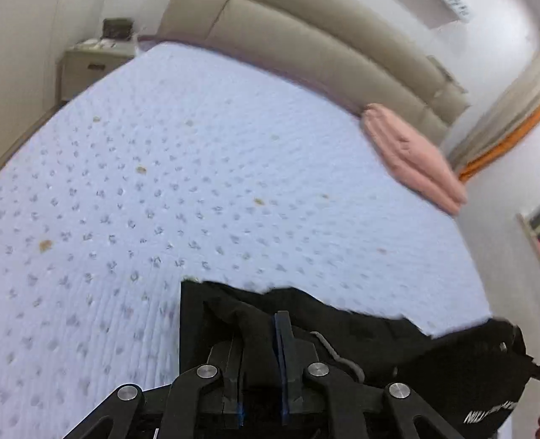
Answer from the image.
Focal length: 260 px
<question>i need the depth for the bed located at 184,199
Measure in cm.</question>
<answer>41.9 cm</answer>
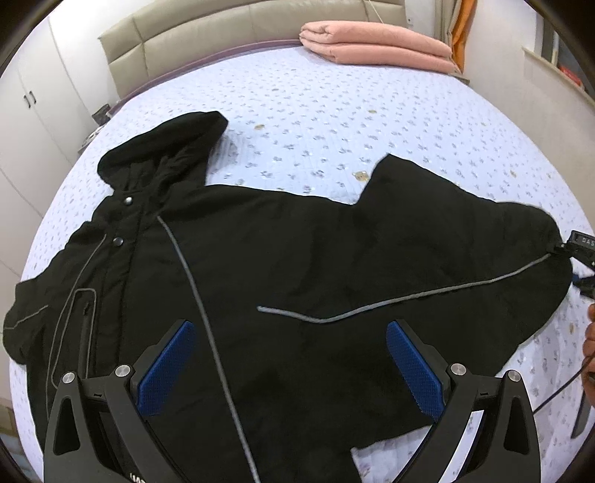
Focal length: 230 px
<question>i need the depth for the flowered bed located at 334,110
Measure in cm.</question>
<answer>38.3 cm</answer>
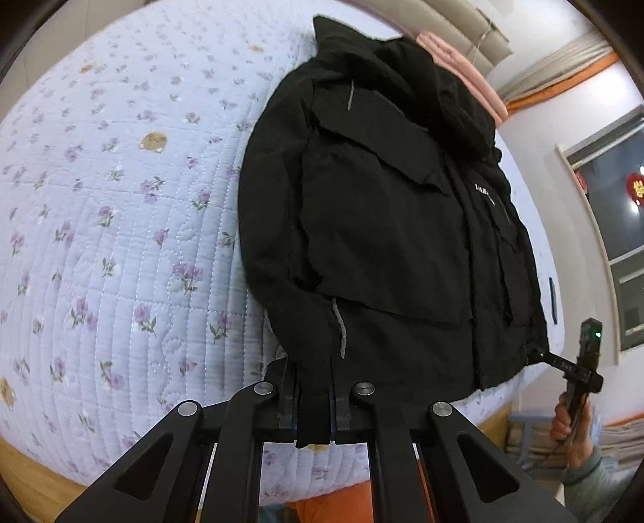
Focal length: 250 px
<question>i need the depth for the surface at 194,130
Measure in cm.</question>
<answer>14.8 cm</answer>
